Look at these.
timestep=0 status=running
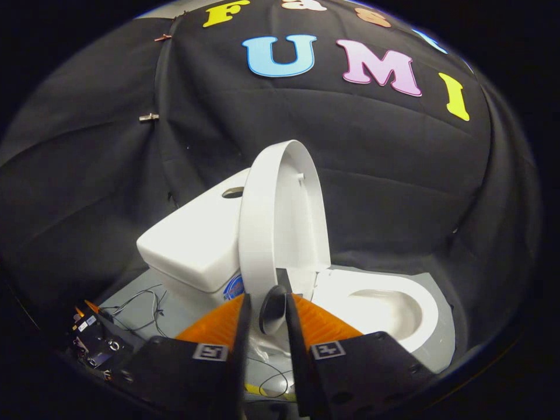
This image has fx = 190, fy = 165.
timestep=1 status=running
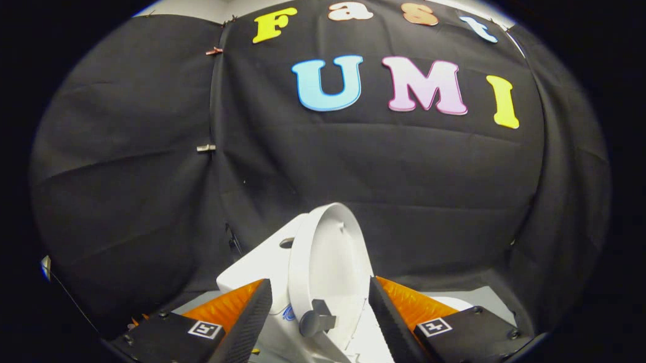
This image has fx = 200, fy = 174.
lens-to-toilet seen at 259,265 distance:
31.1 cm.
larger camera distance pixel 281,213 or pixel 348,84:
Pixel 281,213.
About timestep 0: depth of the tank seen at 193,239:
19.2 cm.
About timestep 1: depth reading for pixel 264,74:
90.6 cm.
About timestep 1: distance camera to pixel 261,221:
110.2 cm.
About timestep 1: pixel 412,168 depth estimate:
79.8 cm.
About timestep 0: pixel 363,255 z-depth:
98.7 cm.
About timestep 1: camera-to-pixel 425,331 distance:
5.6 cm.
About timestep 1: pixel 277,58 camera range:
87.7 cm.
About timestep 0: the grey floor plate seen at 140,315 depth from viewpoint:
67.6 cm.
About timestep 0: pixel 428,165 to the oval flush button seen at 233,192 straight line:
84.2 cm.
